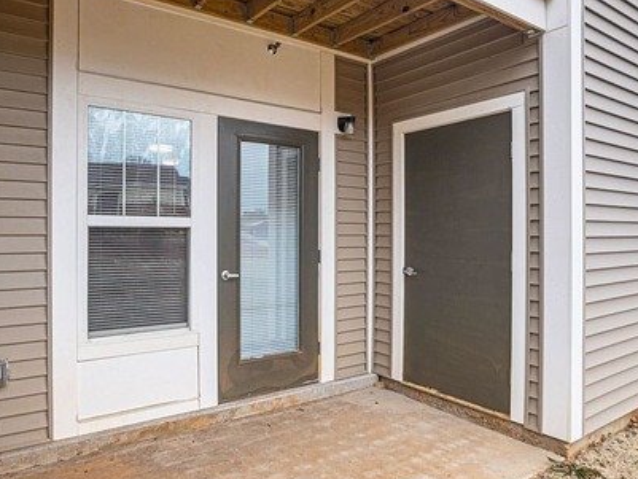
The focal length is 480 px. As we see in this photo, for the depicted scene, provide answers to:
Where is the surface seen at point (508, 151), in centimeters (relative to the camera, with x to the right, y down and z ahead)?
(118, -55, 325)

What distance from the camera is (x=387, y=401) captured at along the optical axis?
3.71 metres

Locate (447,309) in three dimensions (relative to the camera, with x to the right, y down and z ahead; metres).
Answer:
(0.90, 0.50, 3.60)

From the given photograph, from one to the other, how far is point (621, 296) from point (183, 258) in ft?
9.54

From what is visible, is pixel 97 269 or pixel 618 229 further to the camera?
pixel 618 229

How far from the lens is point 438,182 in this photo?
367 cm

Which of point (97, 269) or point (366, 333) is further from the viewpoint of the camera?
point (366, 333)

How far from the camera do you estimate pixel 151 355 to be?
286 centimetres

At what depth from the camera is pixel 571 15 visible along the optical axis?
3.01 meters

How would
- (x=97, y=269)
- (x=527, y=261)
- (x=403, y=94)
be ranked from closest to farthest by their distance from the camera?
(x=97, y=269), (x=527, y=261), (x=403, y=94)

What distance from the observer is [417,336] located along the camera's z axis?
3786 mm

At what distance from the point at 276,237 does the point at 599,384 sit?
2.24 metres

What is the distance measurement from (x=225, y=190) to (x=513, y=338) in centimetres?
208

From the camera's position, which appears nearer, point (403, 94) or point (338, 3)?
point (338, 3)

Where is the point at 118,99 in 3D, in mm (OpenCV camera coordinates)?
(-1191, -829, 2727)

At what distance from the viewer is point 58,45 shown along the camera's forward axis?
251 centimetres

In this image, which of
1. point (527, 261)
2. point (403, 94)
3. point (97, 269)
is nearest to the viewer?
point (97, 269)

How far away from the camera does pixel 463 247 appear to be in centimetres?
352

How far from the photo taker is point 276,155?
353 centimetres

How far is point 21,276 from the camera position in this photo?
2389 millimetres

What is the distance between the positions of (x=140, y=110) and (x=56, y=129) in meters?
0.52

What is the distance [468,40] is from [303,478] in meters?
2.97

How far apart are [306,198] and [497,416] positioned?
6.39ft
